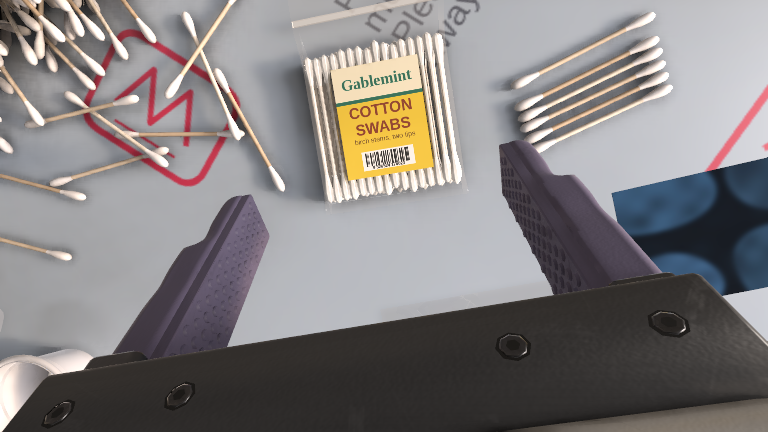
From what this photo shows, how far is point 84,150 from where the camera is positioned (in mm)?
235

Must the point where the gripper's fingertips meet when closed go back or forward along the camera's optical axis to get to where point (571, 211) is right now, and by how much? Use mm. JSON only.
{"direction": "back", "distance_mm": 52}

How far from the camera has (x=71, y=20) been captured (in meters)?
0.209

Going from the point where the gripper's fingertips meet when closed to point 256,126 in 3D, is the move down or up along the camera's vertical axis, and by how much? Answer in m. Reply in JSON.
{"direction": "up", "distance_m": 0.040}

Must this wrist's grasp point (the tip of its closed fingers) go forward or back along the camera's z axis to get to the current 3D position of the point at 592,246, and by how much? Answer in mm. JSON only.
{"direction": "back", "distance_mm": 64}

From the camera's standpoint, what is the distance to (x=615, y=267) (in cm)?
8.2

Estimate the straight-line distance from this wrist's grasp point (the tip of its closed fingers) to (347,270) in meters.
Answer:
0.086

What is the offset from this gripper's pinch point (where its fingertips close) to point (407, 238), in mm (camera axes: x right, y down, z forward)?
(15, 21, 70)

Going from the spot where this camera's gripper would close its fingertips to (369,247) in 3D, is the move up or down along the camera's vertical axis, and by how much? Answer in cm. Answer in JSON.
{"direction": "down", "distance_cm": 2.6}

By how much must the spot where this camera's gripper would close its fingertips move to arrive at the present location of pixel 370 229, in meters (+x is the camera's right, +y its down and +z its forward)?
(-0.005, 0.016, 0.071)

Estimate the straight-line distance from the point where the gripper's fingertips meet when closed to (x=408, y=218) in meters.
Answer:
0.071

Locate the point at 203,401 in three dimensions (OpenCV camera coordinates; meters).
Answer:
(-0.027, 0.028, 0.061)

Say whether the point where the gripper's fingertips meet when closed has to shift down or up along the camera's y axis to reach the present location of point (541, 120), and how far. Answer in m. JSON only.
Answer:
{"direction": "up", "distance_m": 0.039}

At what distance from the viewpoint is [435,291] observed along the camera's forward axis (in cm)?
22.3

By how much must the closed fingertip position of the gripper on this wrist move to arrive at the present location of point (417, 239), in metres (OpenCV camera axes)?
(0.021, 0.021, 0.069)

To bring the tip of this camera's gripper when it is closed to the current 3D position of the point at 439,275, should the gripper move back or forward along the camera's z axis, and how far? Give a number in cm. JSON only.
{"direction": "forward", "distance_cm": 7.0}

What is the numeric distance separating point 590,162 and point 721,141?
0.205 feet

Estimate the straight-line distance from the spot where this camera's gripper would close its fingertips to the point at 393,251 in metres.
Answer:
0.077

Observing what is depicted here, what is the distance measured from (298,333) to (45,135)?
7.24 inches

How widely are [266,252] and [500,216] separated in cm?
12.9
